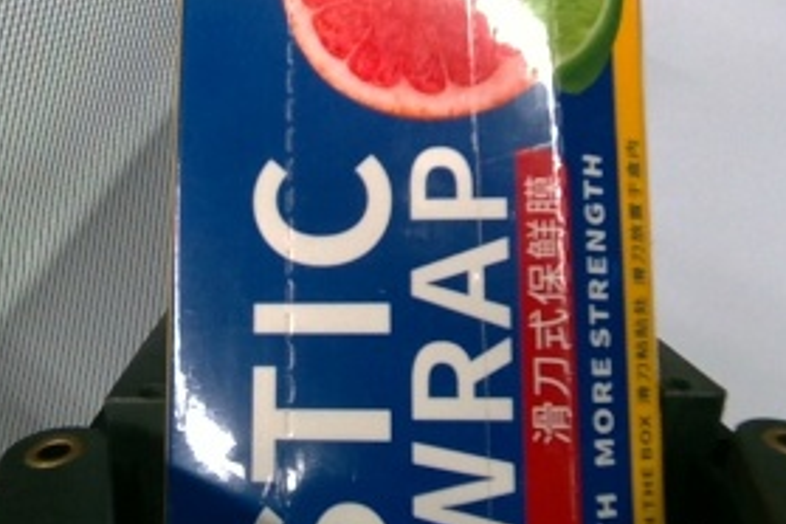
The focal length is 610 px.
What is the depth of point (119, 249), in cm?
30.1
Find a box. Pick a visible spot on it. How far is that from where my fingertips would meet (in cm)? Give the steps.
Where the fingertips would meet: at (382, 325), depth ≈ 11.2 cm
Box: at (401, 235), depth ≈ 6.4 cm
Forward = object depth − fingertip depth = 6.4 − 11.2 = -4.8 cm
Right of the fingertips ≈ -0.2 cm
Down from the fingertips ≈ -1.2 cm
Distance = √(forward² + right² + down²) = √((-4.8)² + (-0.2)² + (-1.2)²) = 5.0 cm
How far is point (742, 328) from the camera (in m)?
0.247
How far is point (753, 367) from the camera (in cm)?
24.2
